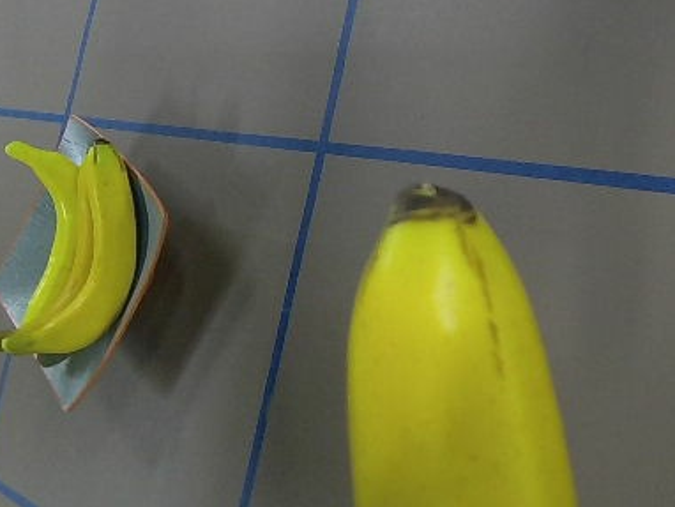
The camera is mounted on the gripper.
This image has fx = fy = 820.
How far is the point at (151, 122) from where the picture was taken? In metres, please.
0.836 metres
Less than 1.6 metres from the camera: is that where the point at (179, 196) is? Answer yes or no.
yes
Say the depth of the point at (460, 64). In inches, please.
23.3 inches
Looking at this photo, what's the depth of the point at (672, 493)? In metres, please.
0.458 metres
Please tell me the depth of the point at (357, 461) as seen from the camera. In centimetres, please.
14.5 centimetres
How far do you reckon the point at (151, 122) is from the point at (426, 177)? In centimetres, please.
35.4 centimetres
